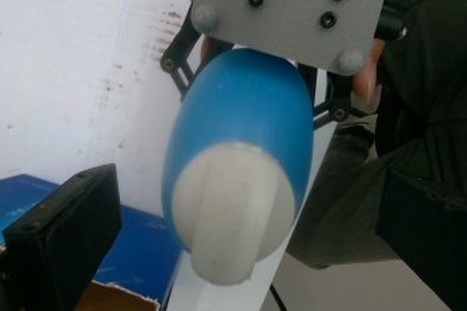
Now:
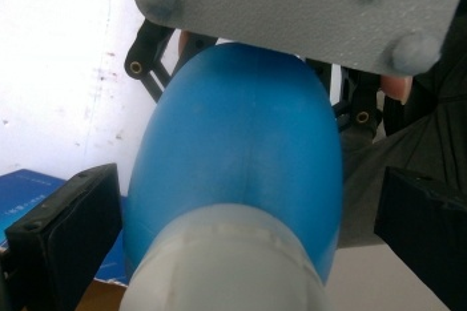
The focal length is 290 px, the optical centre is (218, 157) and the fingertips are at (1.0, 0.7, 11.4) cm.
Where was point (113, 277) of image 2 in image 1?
[113, 280]
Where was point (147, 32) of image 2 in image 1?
[181, 38]
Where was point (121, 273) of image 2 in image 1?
[121, 277]
